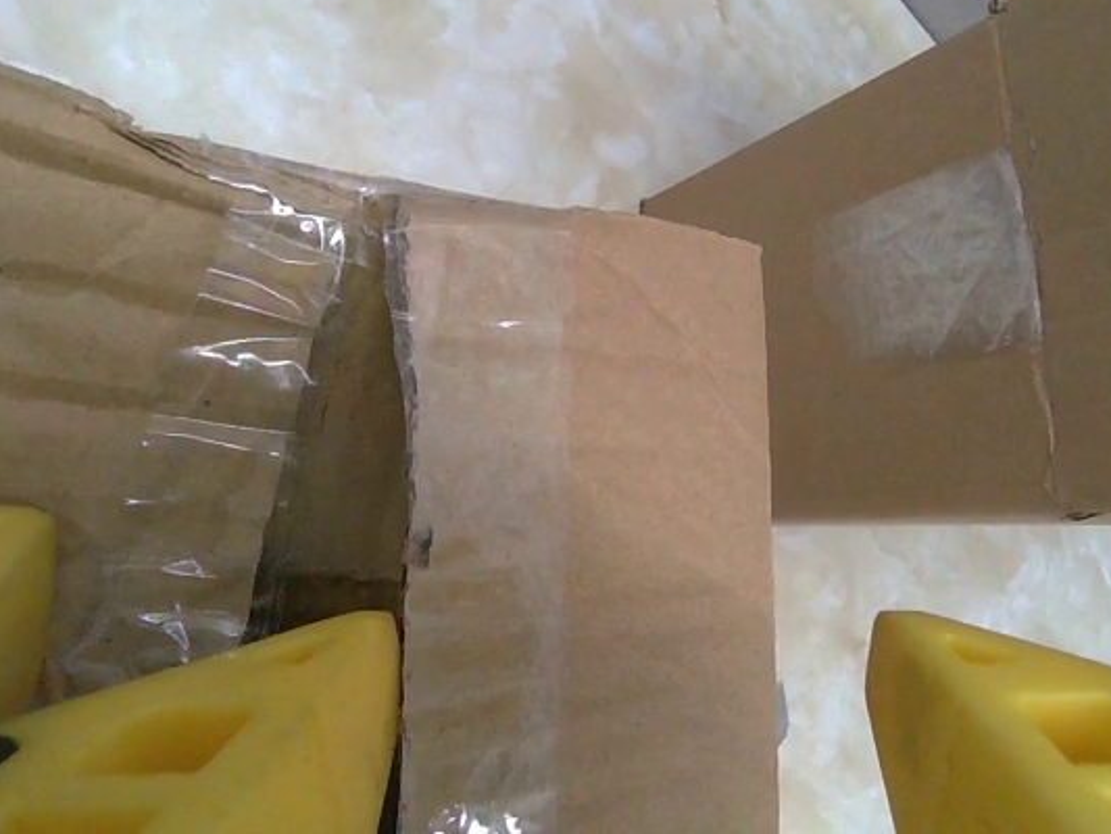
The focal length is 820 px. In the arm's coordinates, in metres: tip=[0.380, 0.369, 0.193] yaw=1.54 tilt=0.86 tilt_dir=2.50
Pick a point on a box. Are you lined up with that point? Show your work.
Box: at (1030, 238)
Spot straight below the gripper: (568, 637)
Error right in the picture: about 0.126 m
Error up in the picture: about 0.079 m
Picture right, in the arm's axes = (cos(yaw), sin(yaw)) = (cos(1.54), sin(1.54)) = (0.031, 1.000)
Picture up, in the arm's axes = (-sin(yaw), cos(yaw)) = (-1.000, 0.031)
Move = error right * picture right + error up * picture up = 0.126 * (0.031, 1.000) + 0.079 * (-1.000, 0.031) = (-0.075, 0.128) m
New position = tip + move = (0.380, 0.369) + (-0.075, 0.128) = (0.305, 0.497) m
Length of the move = sqrt((-0.075)^2 + 0.128^2) = 0.148 m
Lined up (within 0.02 m)? 0.148 >= 0.02, so no
